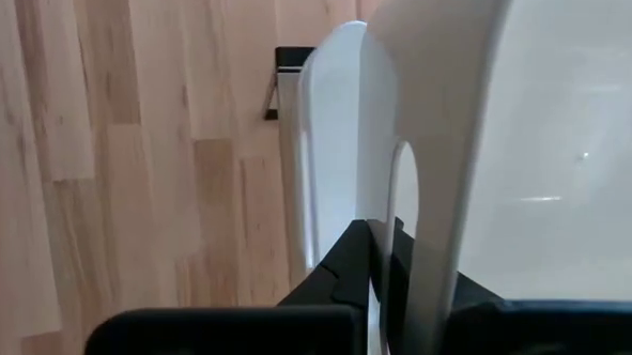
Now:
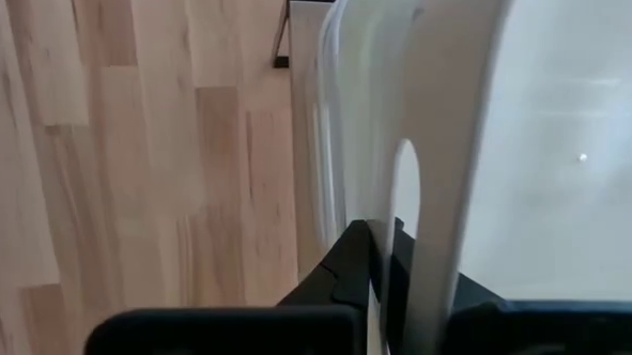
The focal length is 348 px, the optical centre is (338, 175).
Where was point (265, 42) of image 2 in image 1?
[257, 98]
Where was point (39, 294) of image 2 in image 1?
[40, 343]
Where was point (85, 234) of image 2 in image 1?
[88, 281]
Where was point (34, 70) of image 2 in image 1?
[47, 131]
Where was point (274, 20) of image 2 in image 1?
[263, 79]
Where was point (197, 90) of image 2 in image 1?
[195, 142]
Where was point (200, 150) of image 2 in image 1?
[198, 196]
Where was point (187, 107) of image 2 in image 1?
[186, 158]
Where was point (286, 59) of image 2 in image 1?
[275, 112]
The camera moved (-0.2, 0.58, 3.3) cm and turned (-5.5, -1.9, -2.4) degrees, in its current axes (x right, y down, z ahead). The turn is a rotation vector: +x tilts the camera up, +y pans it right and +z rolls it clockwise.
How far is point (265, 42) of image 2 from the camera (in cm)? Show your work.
Match in image 1: (257, 98)
Lens distortion: small
Without the rotation = (257, 98) rotated by (5.5, 1.9, 2.4) degrees = (271, 60)
Parallax in y = 60 - 42 = 18 px
Pixels from centre = 60 - 175 = -115 px
Depth = (focal length × move down - pixels from centre × move ahead) / parallax = (348 × 0.58 - (-115) × 3.3) / 18 = (201.84 - (-379.5)) / 18 = 581.34 / 18 = 32.3 cm
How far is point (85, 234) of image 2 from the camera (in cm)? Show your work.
Match in image 1: (88, 281)
Lens distortion: small
Without the rotation = (88, 281) rotated by (5.5, 1.9, 2.4) degrees = (107, 234)
Parallax in x = 107 - 85 = 22 px
Pixels from centre = 107 - 338 = -231 px
Depth = (focal length × move right - pixels from centre × move ahead) / parallax = (348 × (-0.2) - (-231) × 3.3) / 22 = (-69.6 - (-762.3)) / 22 = 692.7 / 22 = 31.5 cm
